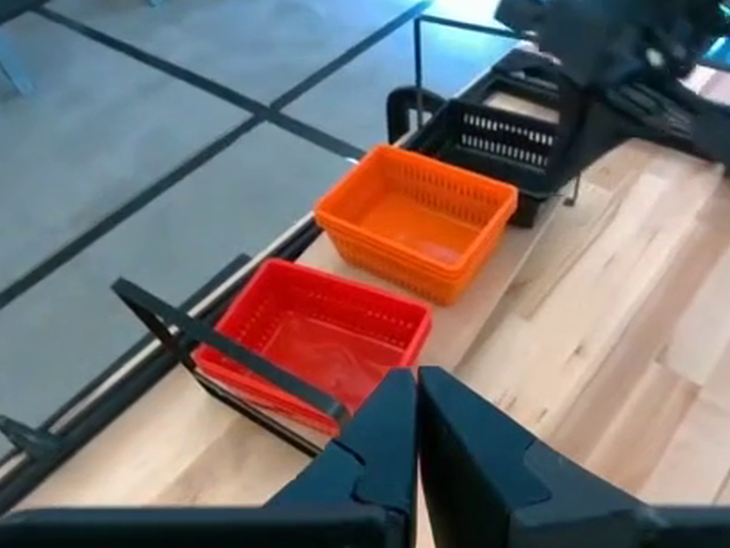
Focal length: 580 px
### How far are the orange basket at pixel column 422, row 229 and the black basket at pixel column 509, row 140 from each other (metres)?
~0.171 metres

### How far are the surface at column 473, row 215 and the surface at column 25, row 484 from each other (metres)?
~0.479 metres

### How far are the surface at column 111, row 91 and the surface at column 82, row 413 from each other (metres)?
~2.561 metres

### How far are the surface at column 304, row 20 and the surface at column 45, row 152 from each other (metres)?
~1.427 metres

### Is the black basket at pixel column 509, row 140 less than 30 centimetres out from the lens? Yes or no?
no

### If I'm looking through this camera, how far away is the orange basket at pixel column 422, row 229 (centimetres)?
~58.1 centimetres

